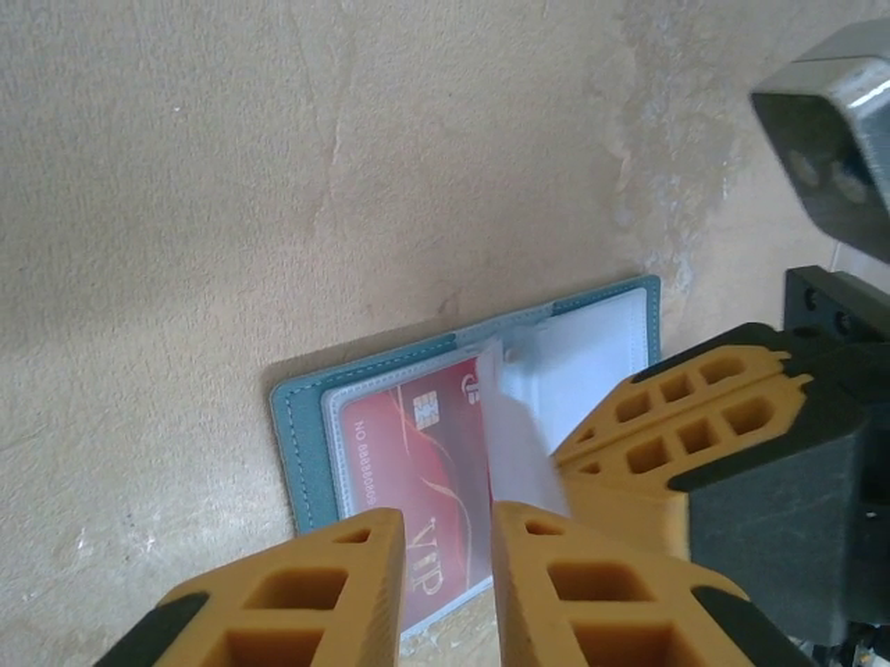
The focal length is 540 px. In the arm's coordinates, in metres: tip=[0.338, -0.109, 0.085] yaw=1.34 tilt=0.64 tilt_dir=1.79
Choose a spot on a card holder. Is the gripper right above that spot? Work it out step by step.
Card holder: at (295, 424)
Going straight down, the gripper lands at: (308, 415)
Offset right in the image ≈ -0.004 m
Offset up in the image ≈ -0.002 m
Image right, in the arm's axes = (cos(yaw), sin(yaw)) = (cos(1.34), sin(1.34)) = (0.229, 0.973)
Image up, in the arm's axes = (-sin(yaw), cos(yaw)) = (-0.973, 0.229)
Move = offset right × image right + offset up × image up = -0.004 × (0.229, 0.973) + (-0.002) × (-0.973, 0.229) = (0.001, -0.004) m
Target = tip + move = (0.338, -0.109) + (0.001, -0.004) = (0.339, -0.113) m
Distance to move = √(0.001² + (-0.004)²) = 0.004 m
Lined up (within 0.02 m)? 0.004 < 0.02, so yes
